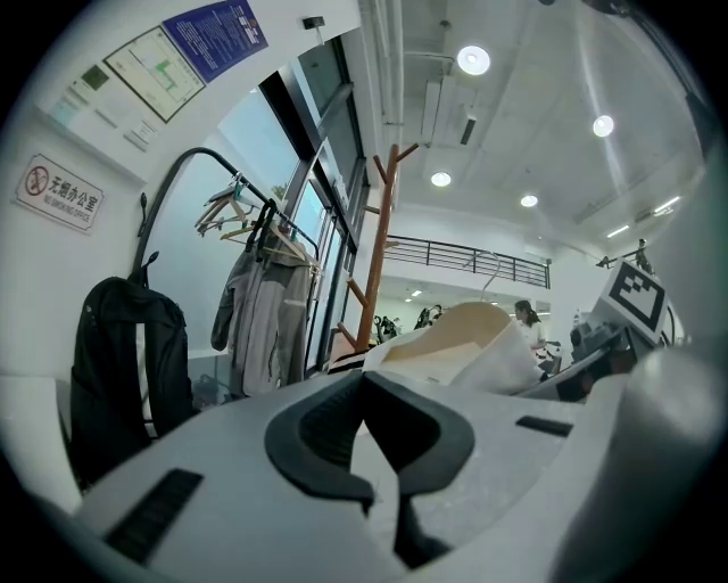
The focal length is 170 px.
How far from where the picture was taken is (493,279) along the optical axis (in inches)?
179.53

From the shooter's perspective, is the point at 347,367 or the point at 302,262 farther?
the point at 302,262

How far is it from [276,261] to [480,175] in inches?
216.18

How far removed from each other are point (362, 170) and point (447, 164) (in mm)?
2303

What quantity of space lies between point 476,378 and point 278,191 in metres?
1.663

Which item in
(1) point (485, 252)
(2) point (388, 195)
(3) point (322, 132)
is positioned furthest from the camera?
(1) point (485, 252)

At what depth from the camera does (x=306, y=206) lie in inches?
67.09

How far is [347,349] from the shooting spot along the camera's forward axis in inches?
108.41

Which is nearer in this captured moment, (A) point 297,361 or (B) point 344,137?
(A) point 297,361

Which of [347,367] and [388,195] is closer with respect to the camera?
[347,367]

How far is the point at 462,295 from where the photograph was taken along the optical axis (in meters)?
4.918

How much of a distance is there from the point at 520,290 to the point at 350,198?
5.775 m

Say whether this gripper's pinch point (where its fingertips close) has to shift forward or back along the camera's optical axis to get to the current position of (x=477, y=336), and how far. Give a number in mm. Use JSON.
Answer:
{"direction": "forward", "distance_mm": 59}

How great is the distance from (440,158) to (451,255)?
8.924ft

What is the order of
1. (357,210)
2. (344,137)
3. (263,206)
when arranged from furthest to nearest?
(357,210) > (344,137) > (263,206)

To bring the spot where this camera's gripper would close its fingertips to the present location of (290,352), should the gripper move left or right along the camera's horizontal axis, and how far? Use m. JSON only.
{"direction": "left", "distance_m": 0.355}

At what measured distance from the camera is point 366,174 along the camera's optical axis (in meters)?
3.888

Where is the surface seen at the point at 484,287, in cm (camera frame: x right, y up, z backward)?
(362.9, 2.2, -451.5)

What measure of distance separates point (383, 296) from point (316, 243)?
11.469 feet

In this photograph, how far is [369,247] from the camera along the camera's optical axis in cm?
421.2

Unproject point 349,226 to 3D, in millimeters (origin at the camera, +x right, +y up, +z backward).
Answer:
(-238, 1143, -3032)

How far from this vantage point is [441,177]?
3.945 m

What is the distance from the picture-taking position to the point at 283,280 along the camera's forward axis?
2.626ft

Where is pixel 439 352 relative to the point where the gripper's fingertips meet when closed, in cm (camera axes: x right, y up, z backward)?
(8.7, -2.6, -8.5)

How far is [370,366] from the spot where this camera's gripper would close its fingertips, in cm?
14.6

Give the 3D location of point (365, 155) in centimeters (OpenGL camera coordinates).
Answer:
(6.6, 298.2, -328.3)

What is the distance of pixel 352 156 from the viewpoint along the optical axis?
9.833 ft
